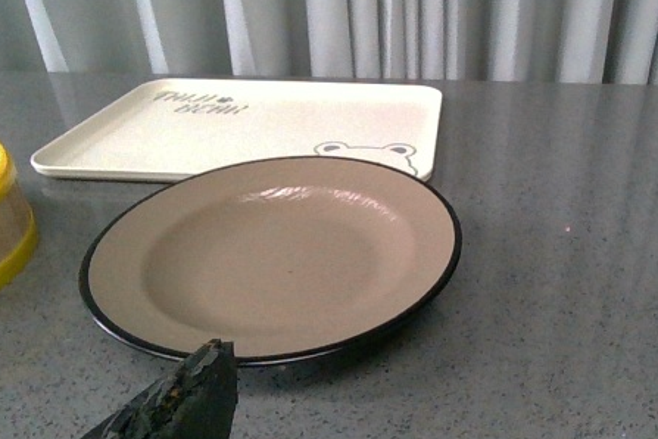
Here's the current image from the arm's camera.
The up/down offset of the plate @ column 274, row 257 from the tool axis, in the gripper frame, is 140 mm down.
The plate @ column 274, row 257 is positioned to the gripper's left.
